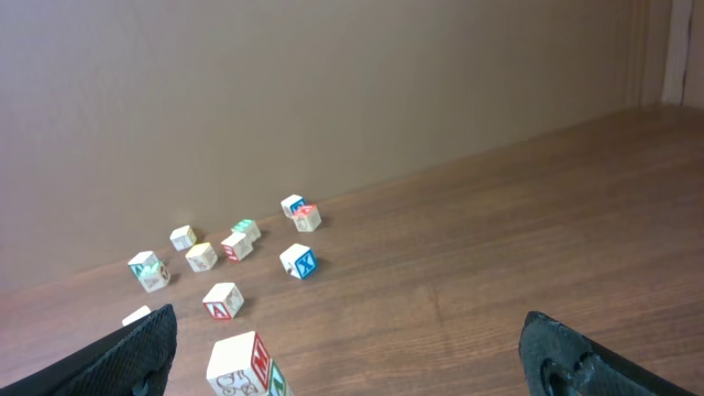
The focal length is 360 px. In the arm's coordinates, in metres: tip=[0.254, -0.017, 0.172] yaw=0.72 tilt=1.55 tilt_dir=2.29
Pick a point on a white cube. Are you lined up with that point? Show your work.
White cube: pixel (299, 260)
Where the gripper would land, going straight down: below the image
Offset right in the image ≈ -0.113 m
Offset up in the image ≈ 0.296 m
Image right, in the arm's axes = (cos(yaw), sin(yaw)) = (cos(0.72), sin(0.72)) = (0.752, 0.659)
Image up, in the arm's axes = (-sin(yaw), cos(yaw)) = (-0.659, 0.752)
Move = offset right × image right + offset up × image up = -0.113 × (0.752, 0.659) + 0.296 × (-0.659, 0.752) = (-0.280, 0.148) m
New position = tip + move = (0.254, -0.017) + (-0.280, 0.148) = (-0.026, 0.131) m
Length of the move = √((-0.280)² + 0.148²) = 0.317 m
Lined up (within 0.02 m)? 0.317 ≥ 0.02, so no
